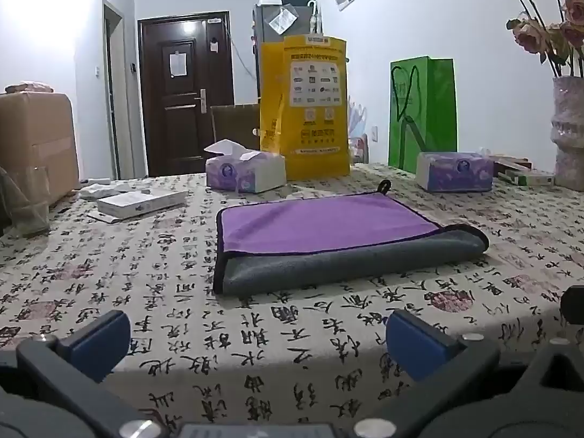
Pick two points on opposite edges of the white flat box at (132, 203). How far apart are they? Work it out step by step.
Actual size ≈ 15.1 cm
Edges: (100, 211), (183, 191)
Size in pixels = √((183 − 100)² + (211 − 191)²) = 85 px
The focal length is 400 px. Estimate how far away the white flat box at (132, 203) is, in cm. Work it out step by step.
Distance = focal length × actual size ÷ size in pixels = 400 × 15.1 ÷ 85 = 71.1 cm
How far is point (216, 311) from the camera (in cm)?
33.4
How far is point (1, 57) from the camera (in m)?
2.597
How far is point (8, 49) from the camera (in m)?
2.592
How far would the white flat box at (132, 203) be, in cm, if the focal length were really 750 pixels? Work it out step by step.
Distance = focal length × actual size ÷ size in pixels = 750 × 15.1 ÷ 85 = 133.2 cm
